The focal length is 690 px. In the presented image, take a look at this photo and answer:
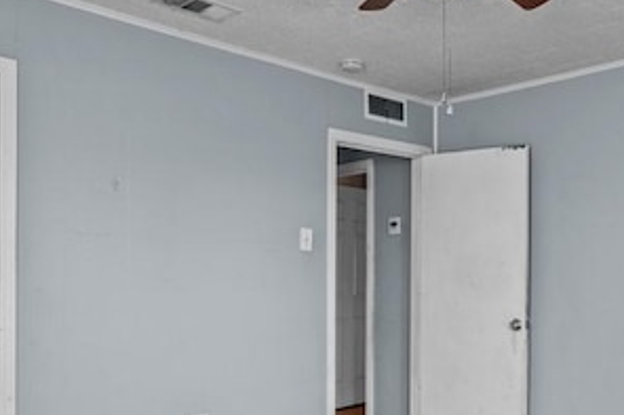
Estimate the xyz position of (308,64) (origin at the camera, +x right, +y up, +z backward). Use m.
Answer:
(0.00, 0.87, -4.45)

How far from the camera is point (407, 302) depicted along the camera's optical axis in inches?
215

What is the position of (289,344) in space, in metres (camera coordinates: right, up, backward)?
(-0.13, -0.86, -4.25)

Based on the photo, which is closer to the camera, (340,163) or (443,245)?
(443,245)

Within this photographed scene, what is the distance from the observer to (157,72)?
12.6 feet

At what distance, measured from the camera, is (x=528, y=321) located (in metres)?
4.48

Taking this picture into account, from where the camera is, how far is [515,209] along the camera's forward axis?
4574 millimetres

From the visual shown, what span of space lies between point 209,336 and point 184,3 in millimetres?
1727

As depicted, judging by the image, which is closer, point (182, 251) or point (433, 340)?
point (182, 251)

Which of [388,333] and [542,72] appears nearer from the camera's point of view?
[542,72]

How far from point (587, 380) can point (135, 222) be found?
114 inches

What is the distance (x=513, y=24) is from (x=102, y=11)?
2.07 m

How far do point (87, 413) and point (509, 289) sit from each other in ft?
8.92

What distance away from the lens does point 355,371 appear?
682 cm

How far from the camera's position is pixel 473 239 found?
188 inches

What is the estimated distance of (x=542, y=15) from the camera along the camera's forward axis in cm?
352

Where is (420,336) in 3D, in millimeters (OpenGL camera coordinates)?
(821, -970, -5044)

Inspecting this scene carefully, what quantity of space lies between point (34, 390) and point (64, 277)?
1.77 ft

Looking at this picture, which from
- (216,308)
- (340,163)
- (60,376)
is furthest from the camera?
(340,163)

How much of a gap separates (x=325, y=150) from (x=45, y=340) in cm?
206

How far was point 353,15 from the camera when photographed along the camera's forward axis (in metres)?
3.64

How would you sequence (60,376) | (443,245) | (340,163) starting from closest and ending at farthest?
(60,376)
(443,245)
(340,163)

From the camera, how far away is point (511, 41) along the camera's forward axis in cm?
391
